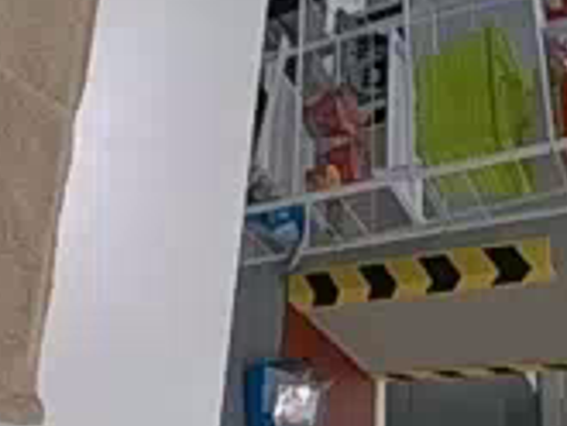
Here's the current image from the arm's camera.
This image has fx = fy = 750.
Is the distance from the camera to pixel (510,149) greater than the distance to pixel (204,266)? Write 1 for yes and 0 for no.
1
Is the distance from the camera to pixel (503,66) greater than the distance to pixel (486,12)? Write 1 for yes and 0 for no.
0
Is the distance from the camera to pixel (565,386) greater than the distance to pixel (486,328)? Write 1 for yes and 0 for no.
1
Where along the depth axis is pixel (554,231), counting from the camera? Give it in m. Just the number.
2.28
